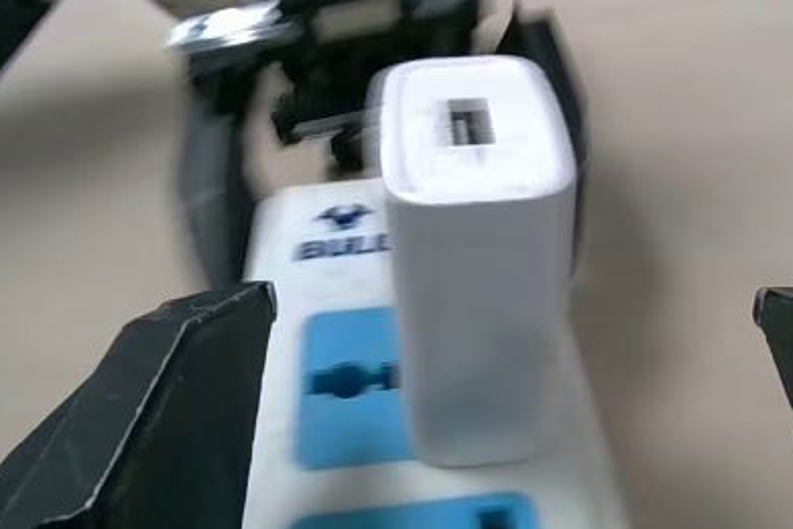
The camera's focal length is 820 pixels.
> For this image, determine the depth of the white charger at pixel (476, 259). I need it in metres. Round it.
The depth is 0.10 metres.
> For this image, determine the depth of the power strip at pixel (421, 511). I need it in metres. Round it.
The depth is 0.11 metres.
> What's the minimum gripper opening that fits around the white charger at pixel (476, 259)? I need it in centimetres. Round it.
I'd put it at 2 centimetres.
